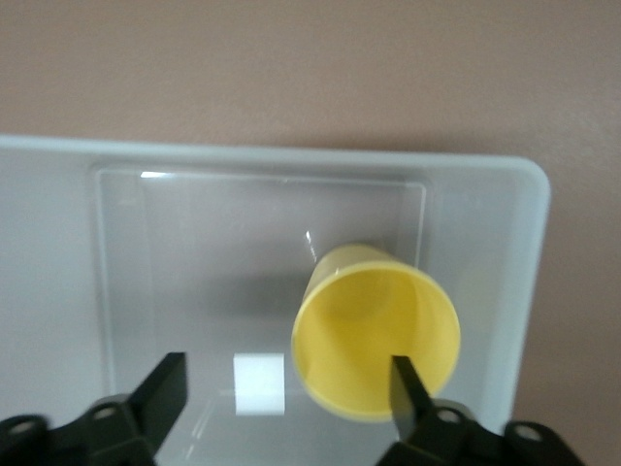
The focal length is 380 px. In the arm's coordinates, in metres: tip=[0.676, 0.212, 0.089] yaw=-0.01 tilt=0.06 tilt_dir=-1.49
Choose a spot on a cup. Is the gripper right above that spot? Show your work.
Cup: at (372, 308)
Where the gripper would land: (291, 365)
Offset right in the picture: about 0.050 m
Offset up in the picture: about 0.000 m
Picture right, in the arm's axes = (cos(yaw), sin(yaw)) = (cos(-0.01), sin(-0.01)) = (1.000, -0.010)
Picture up, in the arm's axes = (-sin(yaw), cos(yaw)) = (0.010, 1.000)
Move = offset right * picture right + offset up * picture up = 0.050 * (1.000, -0.010) + 0.000 * (0.010, 1.000) = (0.050, -0.001) m
Goal = tip + move = (0.676, 0.212) + (0.050, -0.001) = (0.726, 0.211) m
Length of the move = sqrt(0.050^2 + (-0.001)^2) = 0.050 m
Lined up (within 0.02 m)? 0.050 >= 0.02, so no
